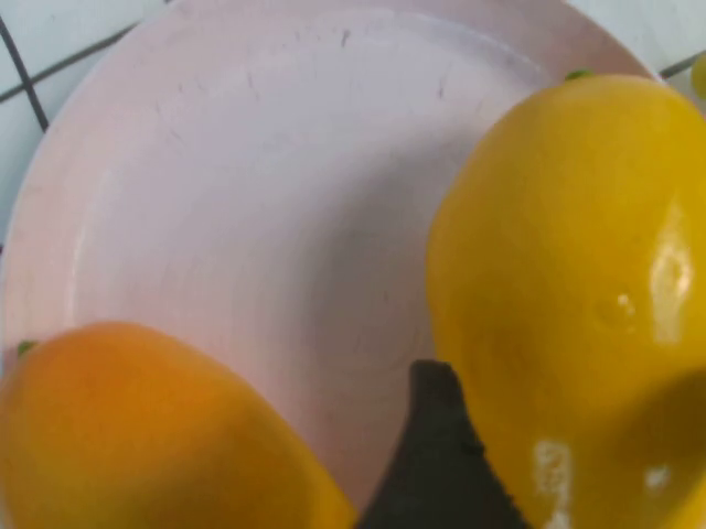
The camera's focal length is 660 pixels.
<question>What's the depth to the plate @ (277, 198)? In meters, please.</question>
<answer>About 0.188 meters.</answer>
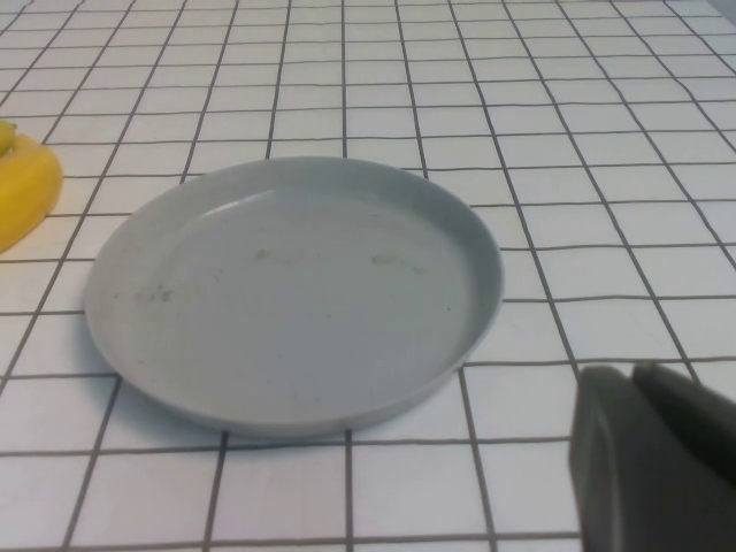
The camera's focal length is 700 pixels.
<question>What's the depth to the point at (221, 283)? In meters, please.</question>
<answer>About 0.346 meters.</answer>
